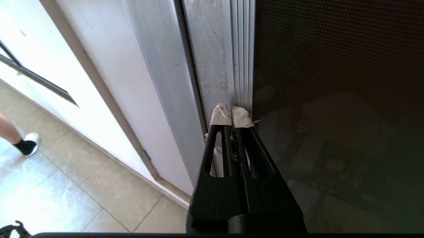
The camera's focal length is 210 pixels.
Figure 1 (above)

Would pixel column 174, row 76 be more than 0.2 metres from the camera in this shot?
Yes
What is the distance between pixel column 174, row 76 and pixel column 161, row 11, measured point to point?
Approximately 0.122 metres
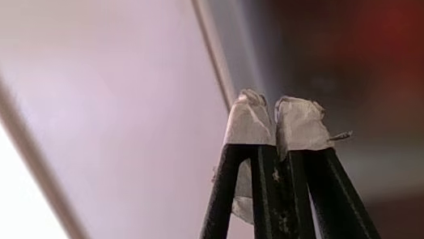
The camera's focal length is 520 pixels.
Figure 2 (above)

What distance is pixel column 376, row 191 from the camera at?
Approximately 0.720 metres
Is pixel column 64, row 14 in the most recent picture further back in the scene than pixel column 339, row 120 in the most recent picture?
Yes
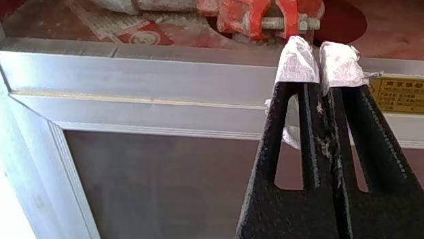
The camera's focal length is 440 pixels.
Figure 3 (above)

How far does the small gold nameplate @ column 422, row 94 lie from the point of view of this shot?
Approximately 0.303 metres
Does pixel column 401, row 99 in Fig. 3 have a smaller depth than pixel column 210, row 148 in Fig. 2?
Yes
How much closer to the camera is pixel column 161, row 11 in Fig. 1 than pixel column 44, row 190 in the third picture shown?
0.108 metres
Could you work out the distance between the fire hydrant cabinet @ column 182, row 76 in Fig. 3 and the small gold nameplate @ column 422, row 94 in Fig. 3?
Approximately 0.179 metres
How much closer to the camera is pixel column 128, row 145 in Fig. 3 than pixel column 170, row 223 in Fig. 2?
0.857 metres
